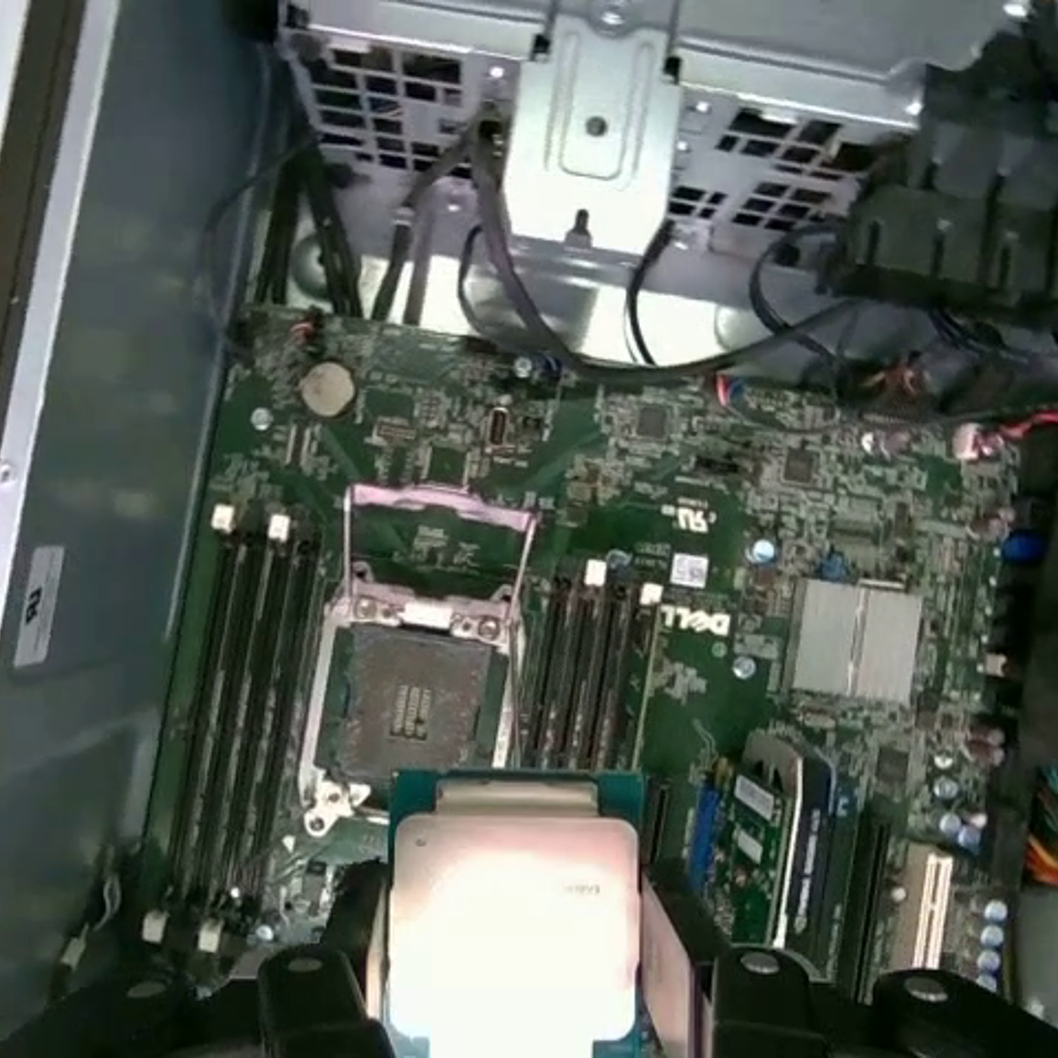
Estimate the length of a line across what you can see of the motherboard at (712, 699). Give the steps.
Actual size ≈ 30.7 cm
Edges: (180, 622), (1000, 741)
Apparent size = √((1000 − 180)² + (741 − 622)²) = 829 px
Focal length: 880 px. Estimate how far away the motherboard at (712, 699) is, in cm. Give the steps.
Depth = focal length × actual size / apparent size = 880 × 30.7 / 829 = 32.6 cm
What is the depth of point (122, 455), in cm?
25.0
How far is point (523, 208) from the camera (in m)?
0.25
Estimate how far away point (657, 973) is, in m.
0.14
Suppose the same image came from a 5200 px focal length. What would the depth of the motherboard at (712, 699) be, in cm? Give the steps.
Depth = focal length × actual size / apparent size = 5200 × 30.7 / 829 = 192.6 cm
